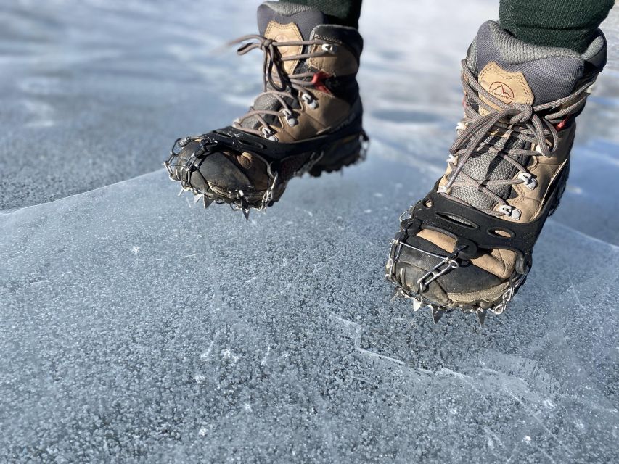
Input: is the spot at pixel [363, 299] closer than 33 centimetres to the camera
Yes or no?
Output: No.
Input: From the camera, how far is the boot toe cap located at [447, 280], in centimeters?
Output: 64.4 centimetres.
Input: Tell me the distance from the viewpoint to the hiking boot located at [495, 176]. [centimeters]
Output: 69.8 centimetres.
